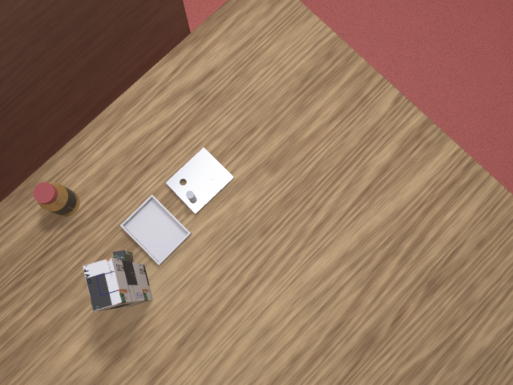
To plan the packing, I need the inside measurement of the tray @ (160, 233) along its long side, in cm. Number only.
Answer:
8.1
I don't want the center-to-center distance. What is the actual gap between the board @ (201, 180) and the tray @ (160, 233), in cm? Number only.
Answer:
2.6
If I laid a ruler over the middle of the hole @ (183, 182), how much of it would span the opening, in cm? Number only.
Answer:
1.2
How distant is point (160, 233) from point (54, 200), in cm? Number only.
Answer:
16.2
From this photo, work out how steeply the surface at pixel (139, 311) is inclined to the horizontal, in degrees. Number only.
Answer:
0
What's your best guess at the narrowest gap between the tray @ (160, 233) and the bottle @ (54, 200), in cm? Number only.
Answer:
7.7
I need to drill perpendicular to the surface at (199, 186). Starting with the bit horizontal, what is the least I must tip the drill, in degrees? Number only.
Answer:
90
